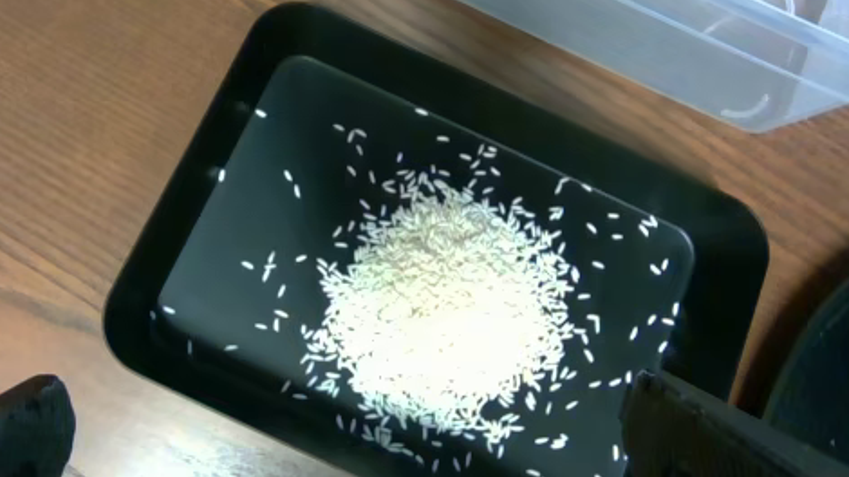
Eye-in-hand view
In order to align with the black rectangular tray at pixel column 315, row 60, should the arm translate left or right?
left
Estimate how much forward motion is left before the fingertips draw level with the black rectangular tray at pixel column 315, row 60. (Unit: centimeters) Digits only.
24.4
